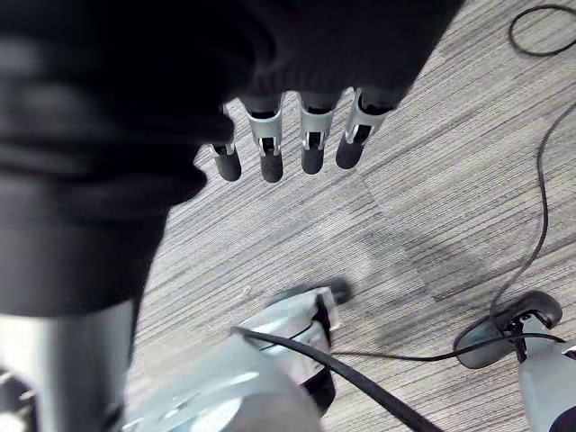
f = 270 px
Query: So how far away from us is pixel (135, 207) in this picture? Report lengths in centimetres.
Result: Estimated at 6.9 centimetres.
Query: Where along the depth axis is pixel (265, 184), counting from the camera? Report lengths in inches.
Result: The camera is 23.9 inches from pixel (265, 184).
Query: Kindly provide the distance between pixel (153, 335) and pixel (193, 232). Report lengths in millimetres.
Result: Just about 282 millimetres.
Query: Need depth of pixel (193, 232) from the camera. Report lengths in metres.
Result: 0.662 metres from the camera.
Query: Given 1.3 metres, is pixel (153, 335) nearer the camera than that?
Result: yes
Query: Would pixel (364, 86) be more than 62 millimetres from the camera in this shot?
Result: yes
